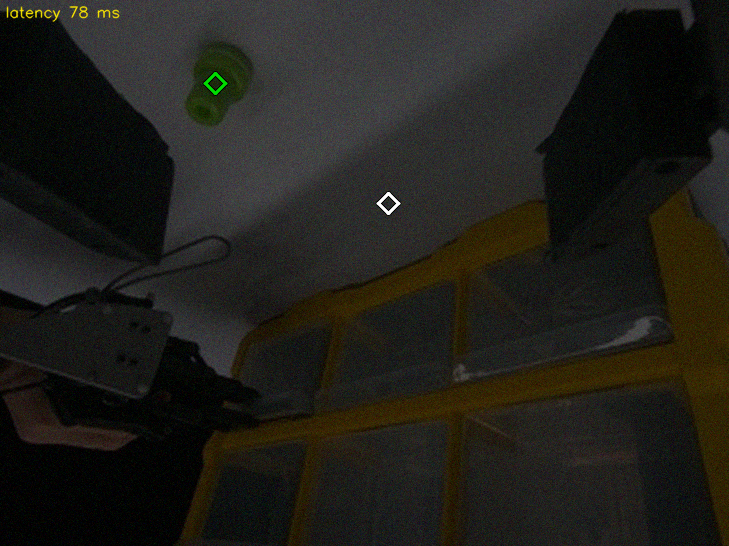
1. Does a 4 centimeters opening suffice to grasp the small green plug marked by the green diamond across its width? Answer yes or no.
yes
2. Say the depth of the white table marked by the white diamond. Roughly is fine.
roughly 32 centimeters
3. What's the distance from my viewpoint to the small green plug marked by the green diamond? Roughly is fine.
roughly 23 centimeters
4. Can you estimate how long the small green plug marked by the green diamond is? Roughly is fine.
roughly 4 centimeters
